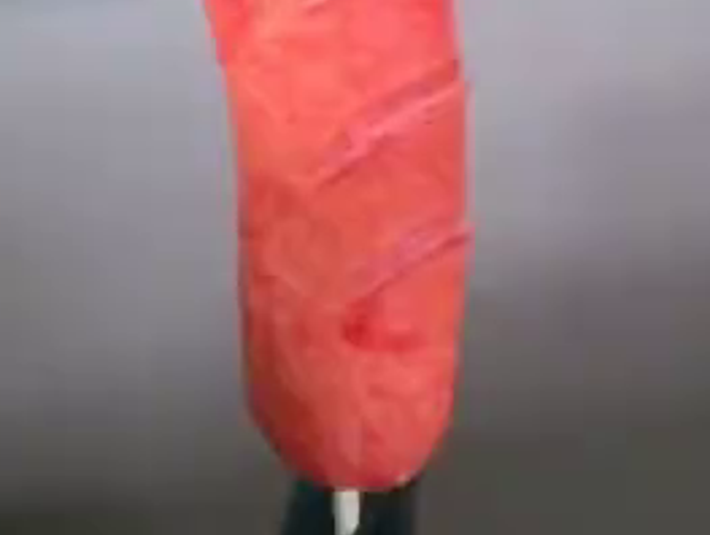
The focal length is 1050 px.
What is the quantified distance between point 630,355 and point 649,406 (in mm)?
19

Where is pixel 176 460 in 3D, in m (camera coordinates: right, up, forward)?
(-0.063, -0.068, 0.384)

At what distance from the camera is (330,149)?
107mm

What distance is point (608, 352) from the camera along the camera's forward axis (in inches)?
13.43

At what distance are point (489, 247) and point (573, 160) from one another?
0.039 metres

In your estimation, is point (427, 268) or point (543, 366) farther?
point (543, 366)

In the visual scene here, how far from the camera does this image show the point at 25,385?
0.388 metres

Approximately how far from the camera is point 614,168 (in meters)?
0.324

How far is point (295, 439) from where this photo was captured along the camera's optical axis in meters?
0.123

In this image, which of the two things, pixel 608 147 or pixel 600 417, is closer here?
pixel 608 147

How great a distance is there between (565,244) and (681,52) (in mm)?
70

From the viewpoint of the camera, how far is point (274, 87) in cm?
10.6

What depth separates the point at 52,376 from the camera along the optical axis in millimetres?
385

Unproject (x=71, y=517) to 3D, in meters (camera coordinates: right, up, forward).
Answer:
(-0.104, -0.091, 0.400)

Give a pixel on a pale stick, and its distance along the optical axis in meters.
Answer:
(346, 517), 0.131 meters

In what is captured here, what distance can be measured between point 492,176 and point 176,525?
0.173 metres

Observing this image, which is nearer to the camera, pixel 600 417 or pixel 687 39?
pixel 687 39

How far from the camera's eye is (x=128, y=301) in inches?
14.60
